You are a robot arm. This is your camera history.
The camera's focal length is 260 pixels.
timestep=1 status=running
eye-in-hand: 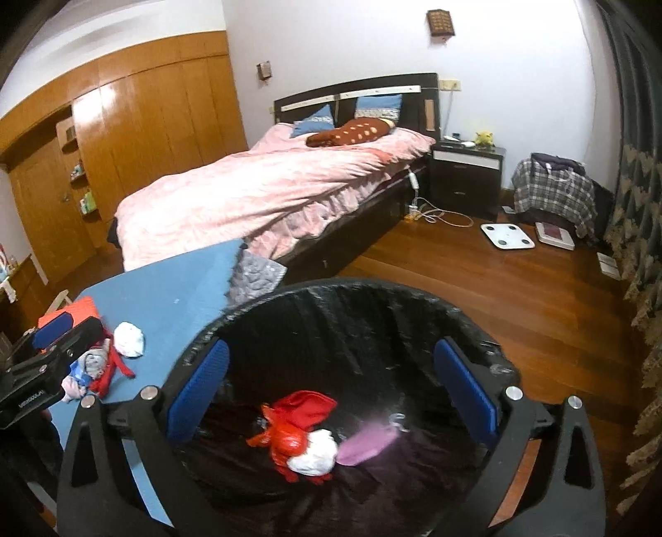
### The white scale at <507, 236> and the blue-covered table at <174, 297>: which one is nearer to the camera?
blue-covered table

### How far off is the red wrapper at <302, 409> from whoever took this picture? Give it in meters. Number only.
0.318

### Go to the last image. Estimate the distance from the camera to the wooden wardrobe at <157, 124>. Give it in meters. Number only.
2.158

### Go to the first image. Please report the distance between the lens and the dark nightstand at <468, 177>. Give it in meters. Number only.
1.383

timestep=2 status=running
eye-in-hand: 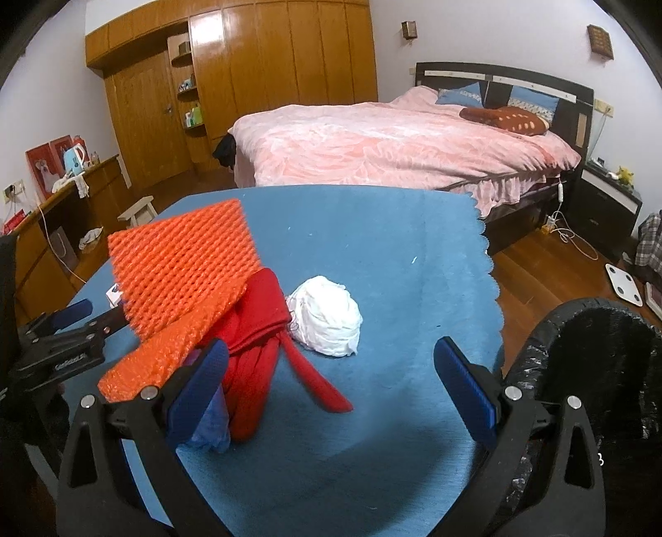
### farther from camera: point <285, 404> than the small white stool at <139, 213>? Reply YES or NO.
NO

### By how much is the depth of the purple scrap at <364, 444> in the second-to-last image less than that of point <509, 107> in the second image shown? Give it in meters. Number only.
0.866

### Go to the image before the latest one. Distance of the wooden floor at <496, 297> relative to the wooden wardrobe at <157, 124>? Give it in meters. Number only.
3.636

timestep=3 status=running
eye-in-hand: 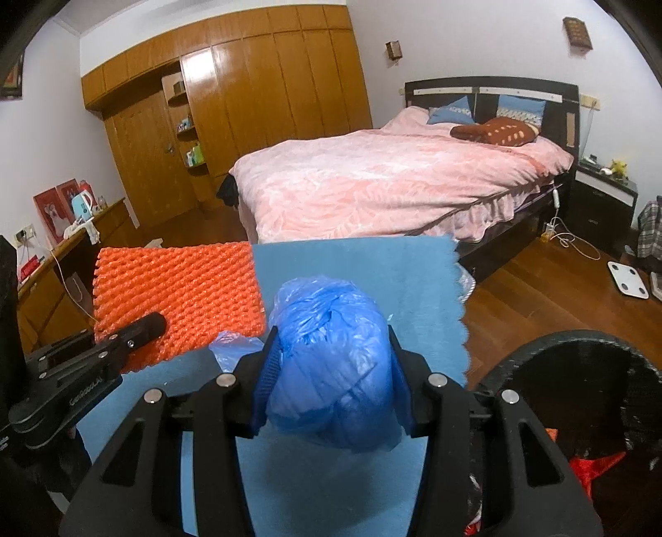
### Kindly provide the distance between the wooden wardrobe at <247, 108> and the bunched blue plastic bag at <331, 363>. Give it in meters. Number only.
3.182

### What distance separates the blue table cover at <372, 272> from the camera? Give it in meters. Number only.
0.379

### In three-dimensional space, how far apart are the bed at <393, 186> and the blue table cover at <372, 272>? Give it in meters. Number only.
0.406

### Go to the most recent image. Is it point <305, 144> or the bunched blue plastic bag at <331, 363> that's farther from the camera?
point <305, 144>

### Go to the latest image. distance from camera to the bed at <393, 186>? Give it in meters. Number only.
0.682

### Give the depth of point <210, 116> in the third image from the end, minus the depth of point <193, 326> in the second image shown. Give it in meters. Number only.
2.525

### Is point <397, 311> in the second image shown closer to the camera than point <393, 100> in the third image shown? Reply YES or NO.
YES

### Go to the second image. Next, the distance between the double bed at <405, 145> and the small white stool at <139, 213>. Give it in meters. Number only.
1.745

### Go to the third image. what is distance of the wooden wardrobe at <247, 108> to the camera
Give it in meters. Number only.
2.402

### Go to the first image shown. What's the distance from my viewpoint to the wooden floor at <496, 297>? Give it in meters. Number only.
0.908

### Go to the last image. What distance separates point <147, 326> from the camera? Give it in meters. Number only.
0.138

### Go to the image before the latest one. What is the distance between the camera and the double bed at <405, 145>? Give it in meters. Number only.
0.614

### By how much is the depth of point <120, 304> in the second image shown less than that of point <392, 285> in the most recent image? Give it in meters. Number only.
0.187

